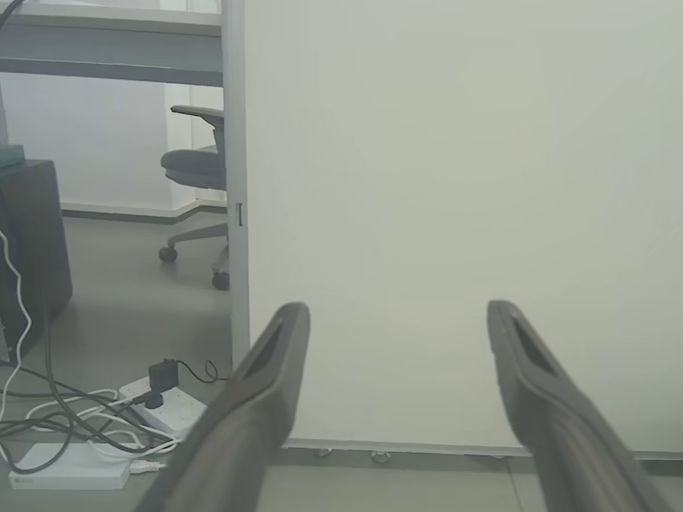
Guess how far the office chair near (195, 171) is from the lens. Use a full sentence. The depth of the office chair near (195, 171) is 189 centimetres.
Estimate the distance between the camera and the point at (316, 90). Use a full sentence. The point at (316, 90) sits 65 centimetres from the camera.
how much farther is the point at (120, 318) compared to the point at (357, 67)
Use a full sentence. Seen from the camera, the point at (120, 318) lies further off than the point at (357, 67) by about 91 centimetres.
